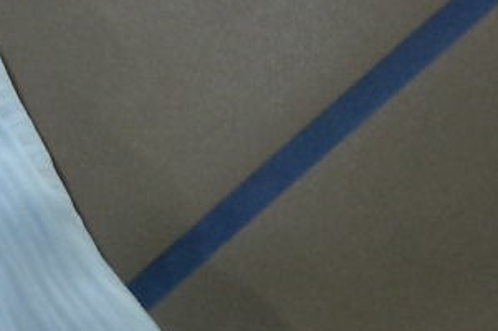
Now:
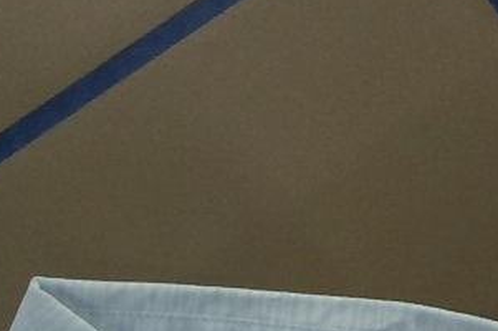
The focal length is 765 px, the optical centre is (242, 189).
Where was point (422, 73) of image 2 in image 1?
out of view
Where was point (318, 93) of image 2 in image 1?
[450, 289]
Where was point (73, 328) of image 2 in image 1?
out of view
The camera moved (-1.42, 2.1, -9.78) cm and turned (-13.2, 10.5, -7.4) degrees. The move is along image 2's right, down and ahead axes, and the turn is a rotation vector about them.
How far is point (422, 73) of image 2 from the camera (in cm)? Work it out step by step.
Match in image 1: out of view, so can't triangulate
Estimated depth ~ 28.9 cm
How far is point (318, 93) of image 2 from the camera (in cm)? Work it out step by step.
Match in image 1: (450, 289)
Lens distortion: small
With the camera's turn undone = (450, 289) rotated by (13.2, -10.5, 7.4) degrees = (301, 128)
Disparity in y = 128 - 93 = 35 px
Pixels from centre = 128 - 189 = -61 px
Depth = (focal length * move down - pixels from centre * move ahead) / disparity = (765 * 2.1 - (-61) * (-9.78)) / 35 = (1606.5 - 596.58) / 35 = 1009.92 / 35 = 28.9 cm
